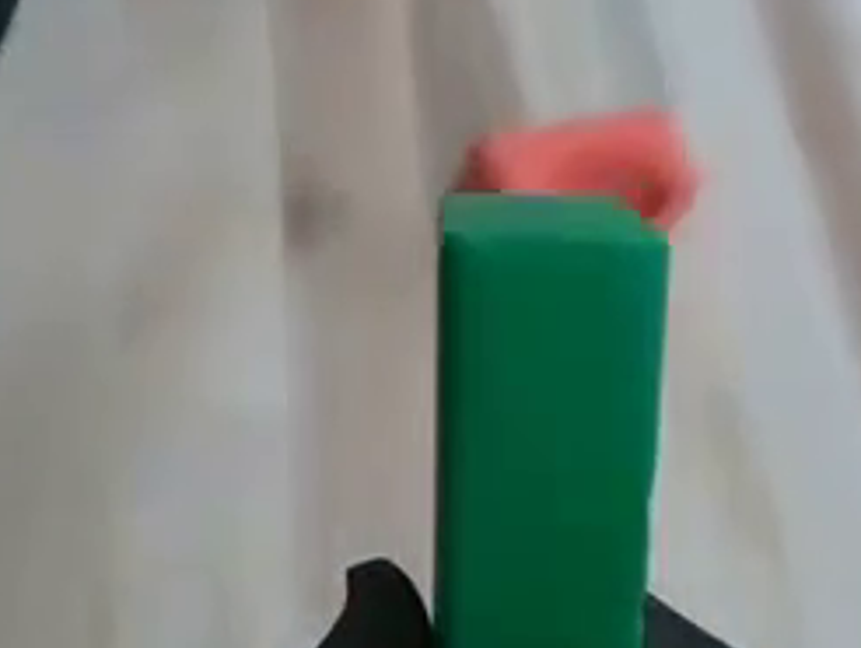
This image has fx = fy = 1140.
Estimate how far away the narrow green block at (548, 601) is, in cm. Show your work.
Physical span ≈ 1.4 cm
Edges: (434, 598), (640, 605)
Apparent span = √((640 − 434)² + (605 − 598)²) = 206 px
Distance = focal length × physical span ÷ apparent span = 1140 × 1.4 ÷ 206 = 7.7 cm
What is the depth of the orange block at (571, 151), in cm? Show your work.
Physical span ≈ 6.0 cm
Edges: (490, 135), (696, 177)
Apparent span = √((696 − 490)² + (177 − 135)²) = 210 px
Distance = focal length × physical span ÷ apparent span = 1140 × 6.0 ÷ 210 = 32.6 cm
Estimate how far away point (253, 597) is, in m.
0.26
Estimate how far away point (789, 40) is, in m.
0.40
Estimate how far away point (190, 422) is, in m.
0.28
